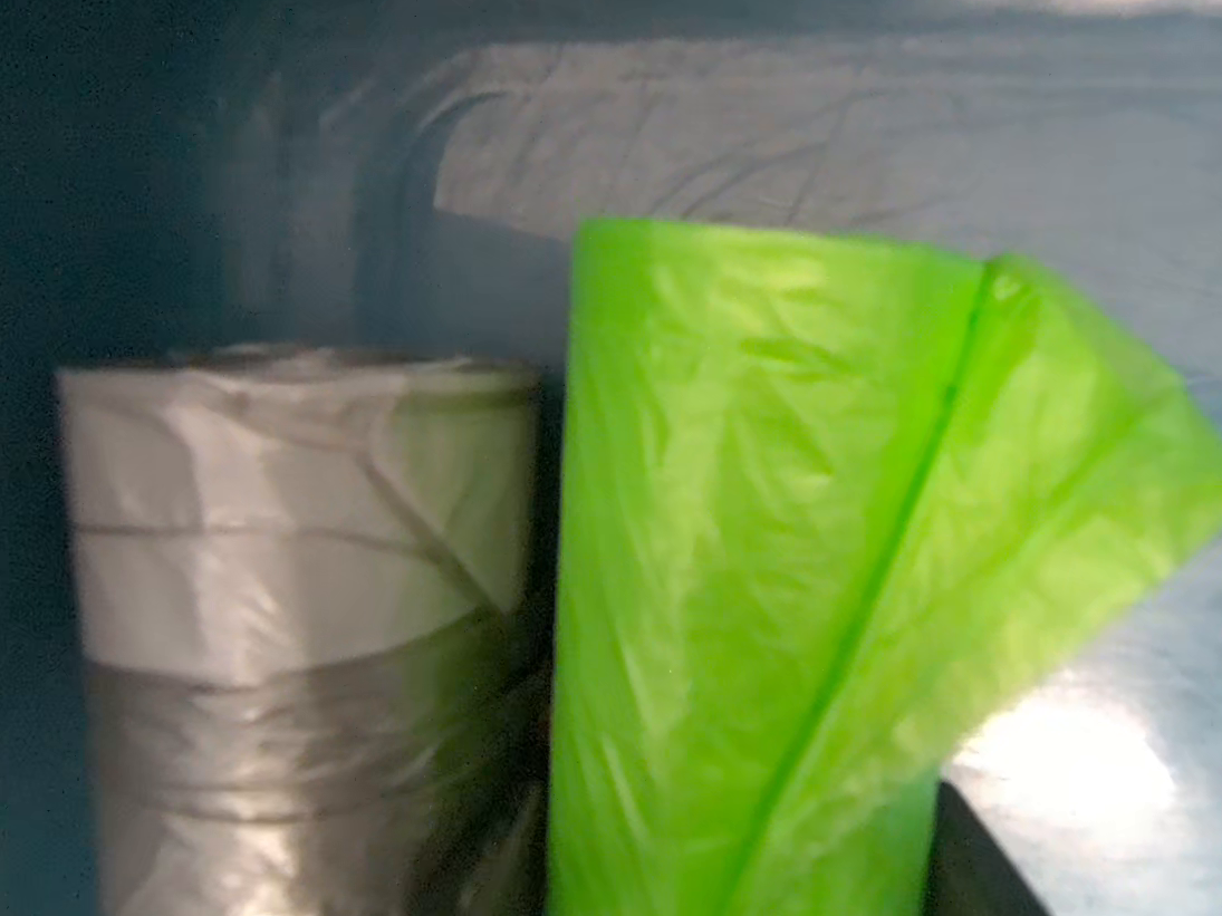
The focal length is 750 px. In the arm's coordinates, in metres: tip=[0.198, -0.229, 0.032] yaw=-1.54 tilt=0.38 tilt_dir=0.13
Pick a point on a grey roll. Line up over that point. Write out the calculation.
Grey roll: at (295, 491)
Spot straight below the gripper: (721, 821)
Gap right in the image ≈ -0.039 m
Gap up in the image ≈ 0.044 m
Image right, in the arm's axes = (cos(yaw), sin(yaw)) = (cos(-1.54), sin(-1.54)) = (0.031, -1.000)
Image up, in the arm's axes = (-sin(yaw), cos(yaw)) = (1.000, 0.031)
Move = gap right × image right + gap up × image up = -0.039 × (0.031, -1.000) + 0.044 × (1.000, 0.031) = (0.043, 0.040) m
New position = tip + move = (0.198, -0.229) + (0.043, 0.040) = (0.241, -0.189) m
Length of the move = √(0.043² + 0.040²) = 0.059 m
Already lined up (within 0.02 m)? 0.059 ≥ 0.02, so no
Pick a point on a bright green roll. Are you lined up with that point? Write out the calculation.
Bright green roll: at (891, 468)
Spot straight below the gripper: (721, 821)
Gap right in the image ≈ 0.015 m
Gap up in the image ≈ 0.048 m
Image right, in the arm's axes = (cos(yaw), sin(yaw)) = (cos(-1.54), sin(-1.54)) = (0.031, -1.000)
Image up, in the arm's axes = (-sin(yaw), cos(yaw)) = (1.000, 0.031)
Move = gap right × image right + gap up × image up = 0.015 × (0.031, -1.000) + 0.048 × (1.000, 0.031) = (0.048, -0.014) m
New position = tip + move = (0.198, -0.229) + (0.048, -0.014) = (0.246, -0.243) m
Length of the move = √(0.048² + (-0.014)²) = 0.050 m
Lined up (within 0.02 m)? 0.050 ≥ 0.02, so no
